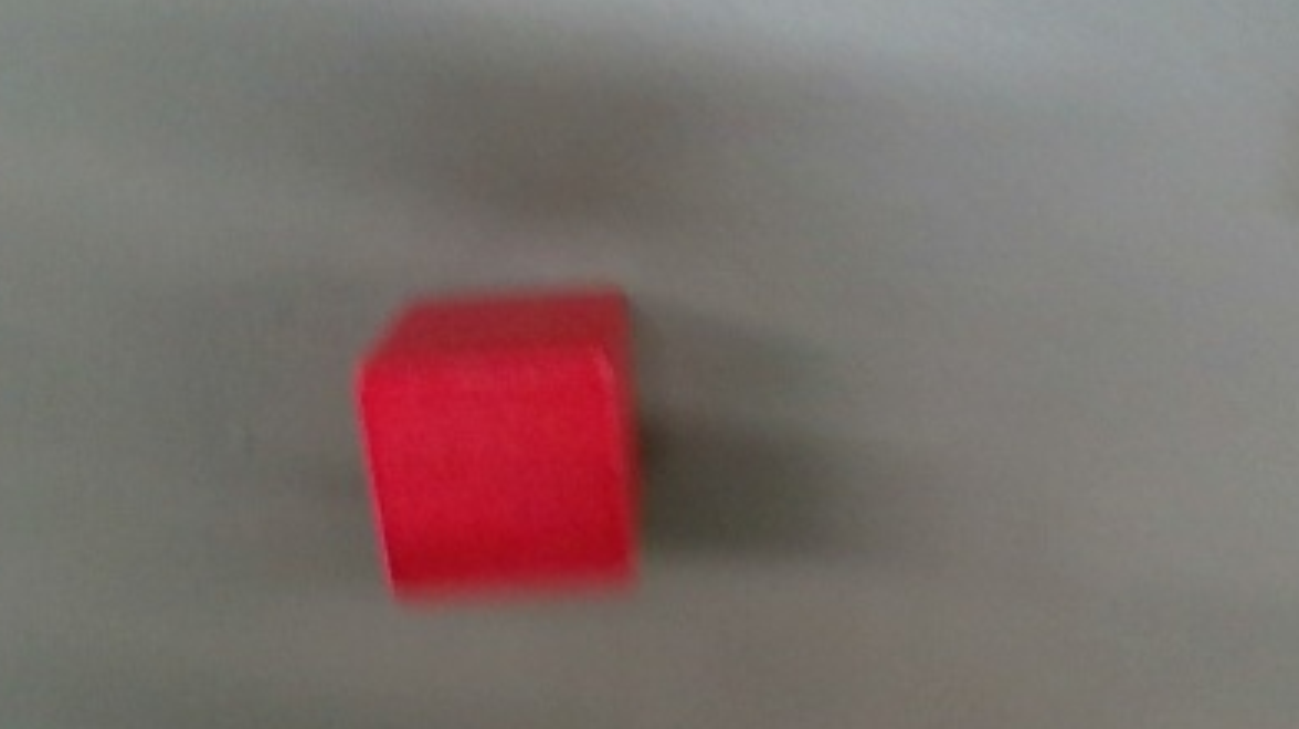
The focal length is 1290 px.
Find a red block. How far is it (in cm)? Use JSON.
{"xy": [498, 395], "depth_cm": 23.8}
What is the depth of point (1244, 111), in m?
0.278
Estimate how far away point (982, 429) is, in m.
0.300
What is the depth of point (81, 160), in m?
0.278
